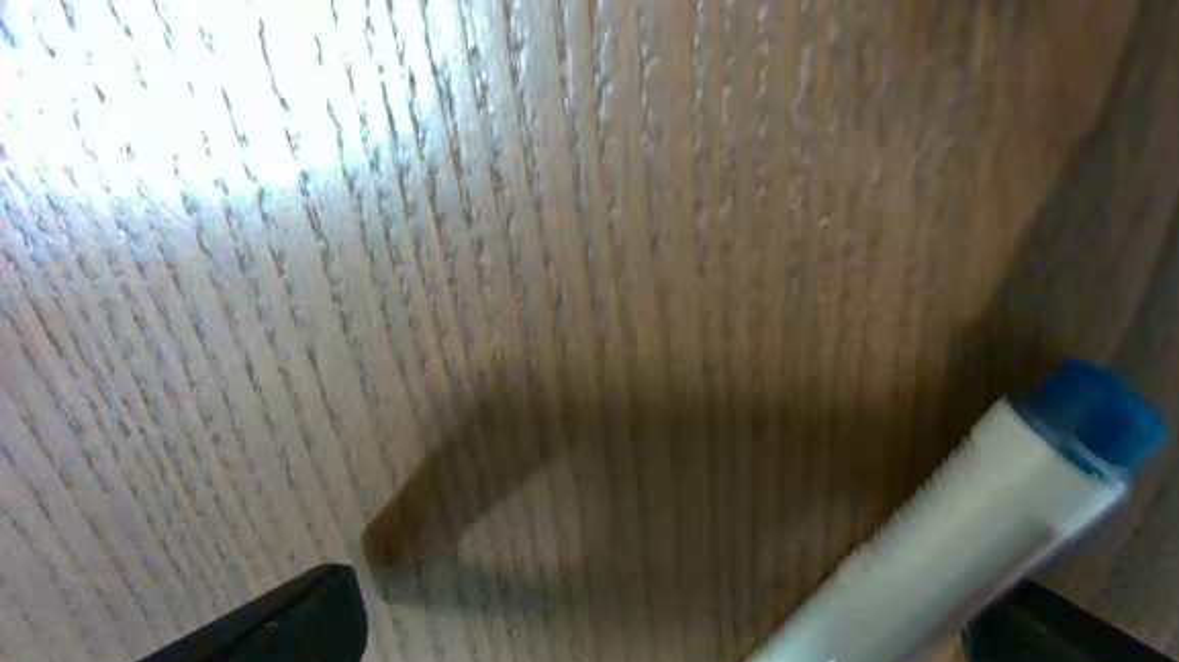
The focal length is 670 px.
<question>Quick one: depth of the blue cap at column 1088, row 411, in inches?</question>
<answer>About 3.0 inches</answer>
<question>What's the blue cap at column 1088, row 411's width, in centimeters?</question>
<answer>About 1.4 centimeters</answer>
